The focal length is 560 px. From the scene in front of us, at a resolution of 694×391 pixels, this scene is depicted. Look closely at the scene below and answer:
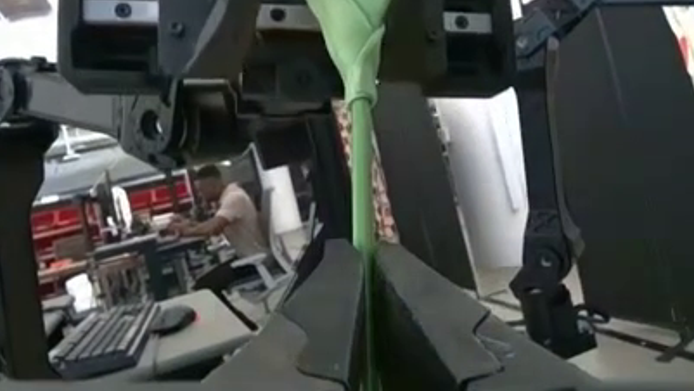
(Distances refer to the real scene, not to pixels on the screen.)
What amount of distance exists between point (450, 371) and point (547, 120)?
0.641 m

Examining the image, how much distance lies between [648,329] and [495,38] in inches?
112.44

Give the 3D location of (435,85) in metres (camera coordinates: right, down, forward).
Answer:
(0.037, -0.046, 0.236)

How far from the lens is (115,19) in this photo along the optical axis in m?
0.204

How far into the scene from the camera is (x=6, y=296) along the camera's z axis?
1.602ft

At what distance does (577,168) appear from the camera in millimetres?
2803

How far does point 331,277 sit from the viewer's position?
0.089 m

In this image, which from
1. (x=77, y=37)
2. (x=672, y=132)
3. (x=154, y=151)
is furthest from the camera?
(x=672, y=132)

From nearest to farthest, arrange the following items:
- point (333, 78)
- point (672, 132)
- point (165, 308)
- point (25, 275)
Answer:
point (333, 78), point (25, 275), point (165, 308), point (672, 132)

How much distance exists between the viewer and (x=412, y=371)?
7.7cm

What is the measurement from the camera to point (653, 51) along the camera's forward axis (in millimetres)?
2210

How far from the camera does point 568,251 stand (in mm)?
675

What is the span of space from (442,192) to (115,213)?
96.64 inches

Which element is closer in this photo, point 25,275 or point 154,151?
point 154,151

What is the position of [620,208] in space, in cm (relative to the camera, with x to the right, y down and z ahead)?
(124.0, 5.6, 261.7)

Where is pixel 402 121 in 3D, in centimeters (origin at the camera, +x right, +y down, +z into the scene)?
(43.3, -58.8, 446.9)

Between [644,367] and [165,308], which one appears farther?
[644,367]

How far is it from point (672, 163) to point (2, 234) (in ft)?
7.850

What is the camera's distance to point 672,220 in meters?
2.351

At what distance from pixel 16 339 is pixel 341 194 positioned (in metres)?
0.342

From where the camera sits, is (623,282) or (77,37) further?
(623,282)

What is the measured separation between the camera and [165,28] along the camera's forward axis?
0.647 ft
